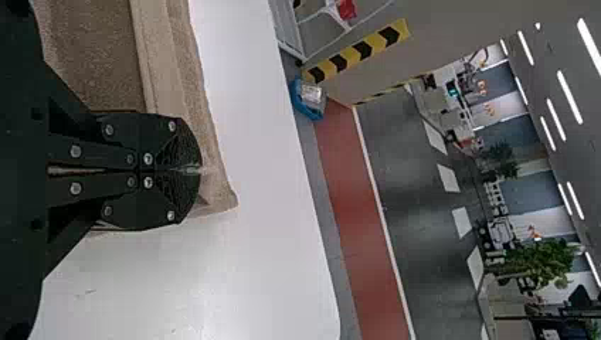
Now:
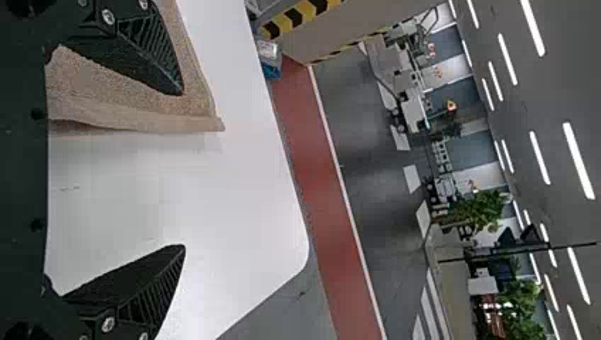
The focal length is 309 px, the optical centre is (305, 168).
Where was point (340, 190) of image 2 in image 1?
[383, 234]
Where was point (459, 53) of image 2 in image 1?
[513, 90]
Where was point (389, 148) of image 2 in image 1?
[436, 188]
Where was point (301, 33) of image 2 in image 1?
[345, 77]
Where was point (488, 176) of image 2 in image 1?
[552, 221]
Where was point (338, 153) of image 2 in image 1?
[381, 195]
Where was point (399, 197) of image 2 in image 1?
[447, 242]
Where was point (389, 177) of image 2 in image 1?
[435, 220]
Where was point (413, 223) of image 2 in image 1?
[463, 270]
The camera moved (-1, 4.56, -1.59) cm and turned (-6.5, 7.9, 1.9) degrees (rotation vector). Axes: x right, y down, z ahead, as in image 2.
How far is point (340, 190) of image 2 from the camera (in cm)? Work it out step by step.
Match in image 1: (383, 234)
Lens distortion: small
Corrected for the turn = (383, 234) rotated by (6.5, -7.9, -1.9) degrees = (339, 195)
Disparity in y = 195 − 190 = 5 px, too small to triangulate
Depth ≈ 299.3 cm
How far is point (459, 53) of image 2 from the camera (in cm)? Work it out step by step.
Match in image 1: (513, 90)
Lens distortion: small
Corrected for the turn = (513, 90) rotated by (6.5, -7.9, -1.9) degrees = (459, 53)
Disparity in x = 459 − 459 = 0 px, too small to triangulate
Depth ≈ 1156.6 cm
